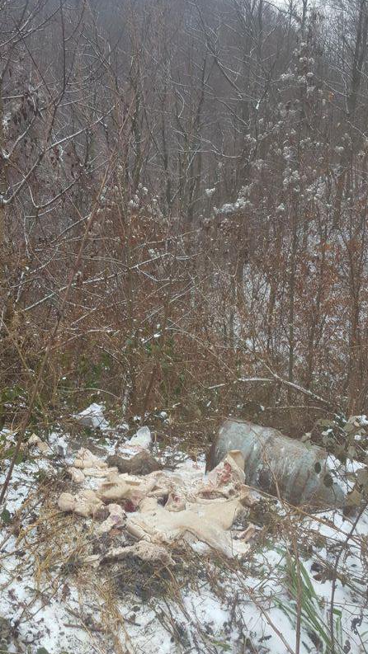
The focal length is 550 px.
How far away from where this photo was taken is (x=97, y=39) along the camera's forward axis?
23.9 ft

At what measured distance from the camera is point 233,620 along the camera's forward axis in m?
2.27

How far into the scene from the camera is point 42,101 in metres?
6.69

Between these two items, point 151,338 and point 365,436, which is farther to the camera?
point 151,338

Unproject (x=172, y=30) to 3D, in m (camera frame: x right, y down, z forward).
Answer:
(-0.20, -4.97, 9.32)

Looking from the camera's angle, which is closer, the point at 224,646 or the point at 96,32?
the point at 224,646

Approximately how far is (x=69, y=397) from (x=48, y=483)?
1.25 m

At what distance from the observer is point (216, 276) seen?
5716 millimetres

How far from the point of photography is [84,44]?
696 centimetres

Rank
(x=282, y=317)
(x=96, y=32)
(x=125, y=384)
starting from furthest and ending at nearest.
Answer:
(x=96, y=32) → (x=282, y=317) → (x=125, y=384)

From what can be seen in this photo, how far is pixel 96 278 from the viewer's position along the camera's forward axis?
5.17 meters

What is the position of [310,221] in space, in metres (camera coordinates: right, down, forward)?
(1.20, -1.00, 5.26)

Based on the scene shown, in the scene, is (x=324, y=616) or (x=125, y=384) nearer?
(x=324, y=616)

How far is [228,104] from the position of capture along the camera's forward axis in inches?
494

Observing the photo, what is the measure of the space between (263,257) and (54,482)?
3.46m

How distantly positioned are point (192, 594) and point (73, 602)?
52cm

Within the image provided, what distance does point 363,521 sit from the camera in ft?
10.2

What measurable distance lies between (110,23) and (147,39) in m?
0.73

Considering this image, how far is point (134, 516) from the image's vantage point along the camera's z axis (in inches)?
113

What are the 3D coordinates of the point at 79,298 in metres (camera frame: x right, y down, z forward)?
(-0.99, -0.26, 5.19)

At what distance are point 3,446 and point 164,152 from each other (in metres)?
6.96

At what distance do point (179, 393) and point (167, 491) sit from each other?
5.61ft

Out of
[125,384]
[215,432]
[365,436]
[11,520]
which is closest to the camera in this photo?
[11,520]
